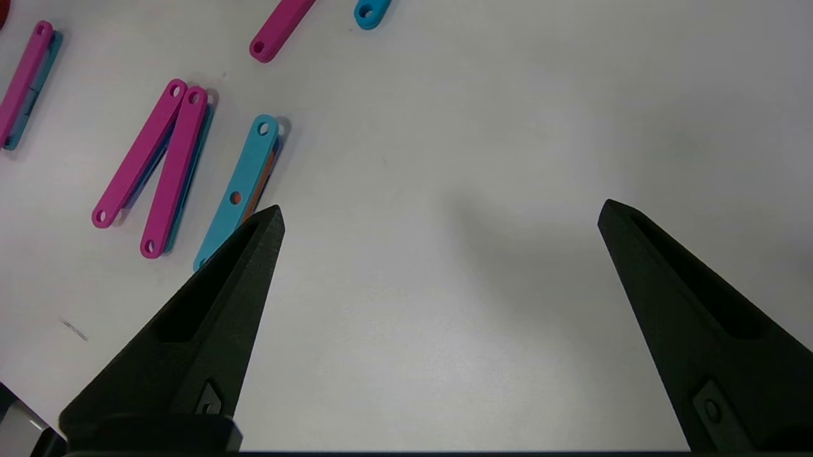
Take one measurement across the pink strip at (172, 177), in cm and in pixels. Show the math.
Physical size ≈ 12.9 cm
Opposite edges: (150, 258), (199, 86)
Size in the image = √((199 − 150)² + (258 − 86)²) = 179 px
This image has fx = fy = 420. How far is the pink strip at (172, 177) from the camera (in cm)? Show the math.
Distance from the camera = focal length × physical size / size in the image = 420 × 12.9 / 179 = 30.3 cm
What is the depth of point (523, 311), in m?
0.223
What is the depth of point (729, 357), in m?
0.071
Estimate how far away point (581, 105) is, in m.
0.229
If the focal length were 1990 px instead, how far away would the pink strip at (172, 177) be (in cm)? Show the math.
Distance from the camera = focal length × physical size / size in the image = 1990 × 12.9 / 179 = 143.4 cm
